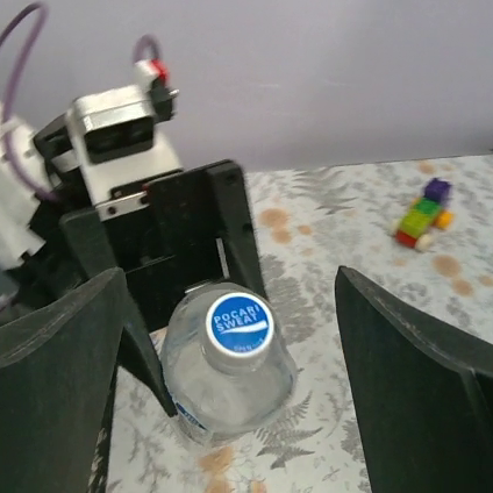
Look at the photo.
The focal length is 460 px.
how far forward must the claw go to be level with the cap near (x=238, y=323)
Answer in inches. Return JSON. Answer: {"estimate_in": 0.3}
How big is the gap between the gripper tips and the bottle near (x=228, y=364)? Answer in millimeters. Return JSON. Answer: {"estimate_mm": 61}
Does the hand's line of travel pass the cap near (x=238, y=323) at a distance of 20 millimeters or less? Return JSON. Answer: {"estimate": false}
